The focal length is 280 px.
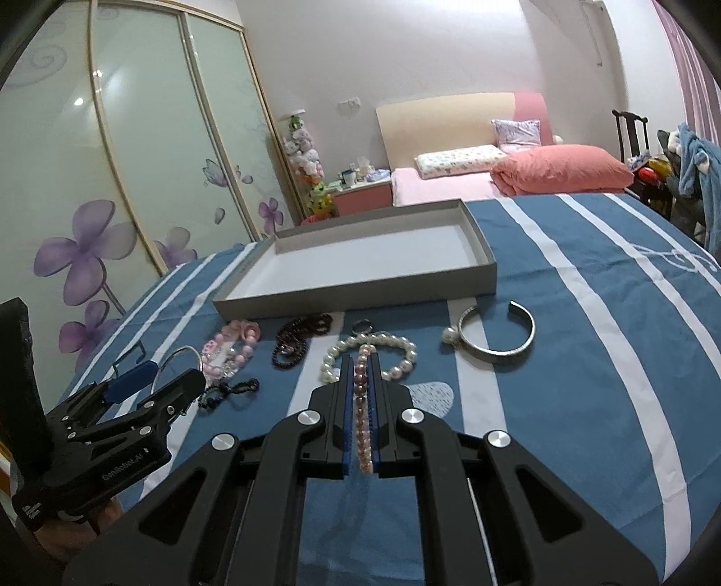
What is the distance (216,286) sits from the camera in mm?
447

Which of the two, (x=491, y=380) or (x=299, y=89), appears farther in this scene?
(x=299, y=89)

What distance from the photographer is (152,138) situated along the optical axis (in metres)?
0.876

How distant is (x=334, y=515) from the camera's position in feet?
0.412

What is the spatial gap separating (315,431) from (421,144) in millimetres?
2298

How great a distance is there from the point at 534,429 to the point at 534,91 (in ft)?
8.719

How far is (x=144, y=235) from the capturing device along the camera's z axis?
2.738 ft

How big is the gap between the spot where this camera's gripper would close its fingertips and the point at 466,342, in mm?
108

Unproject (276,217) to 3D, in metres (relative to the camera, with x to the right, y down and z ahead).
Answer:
(-0.643, -0.576, 2.006)

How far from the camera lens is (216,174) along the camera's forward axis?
4.507ft

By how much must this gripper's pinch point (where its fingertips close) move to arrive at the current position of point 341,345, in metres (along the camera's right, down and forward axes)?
(-0.018, 0.010, 0.110)

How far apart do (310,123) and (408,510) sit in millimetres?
2481

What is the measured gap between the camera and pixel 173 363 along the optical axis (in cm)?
28.5

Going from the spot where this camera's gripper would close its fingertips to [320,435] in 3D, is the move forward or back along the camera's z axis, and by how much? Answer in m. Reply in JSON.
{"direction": "back", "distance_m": 0.059}

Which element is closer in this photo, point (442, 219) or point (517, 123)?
point (442, 219)

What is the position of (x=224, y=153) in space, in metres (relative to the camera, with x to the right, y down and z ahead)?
(-0.825, -0.842, 1.396)

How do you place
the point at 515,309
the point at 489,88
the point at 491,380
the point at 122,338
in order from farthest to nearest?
the point at 489,88
the point at 122,338
the point at 515,309
the point at 491,380

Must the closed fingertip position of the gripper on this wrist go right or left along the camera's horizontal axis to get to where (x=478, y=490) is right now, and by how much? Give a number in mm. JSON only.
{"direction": "right", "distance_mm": 30}

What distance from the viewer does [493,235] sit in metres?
0.339

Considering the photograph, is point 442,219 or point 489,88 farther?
point 489,88

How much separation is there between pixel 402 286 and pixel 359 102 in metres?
2.232

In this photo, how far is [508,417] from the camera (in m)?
0.149

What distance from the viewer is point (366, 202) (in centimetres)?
203.4

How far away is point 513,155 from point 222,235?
1.617 meters

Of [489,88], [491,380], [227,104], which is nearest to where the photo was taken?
[491,380]

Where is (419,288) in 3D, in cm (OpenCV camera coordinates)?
(5.5, -0.4, 25.3)

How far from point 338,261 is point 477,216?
0.752 ft
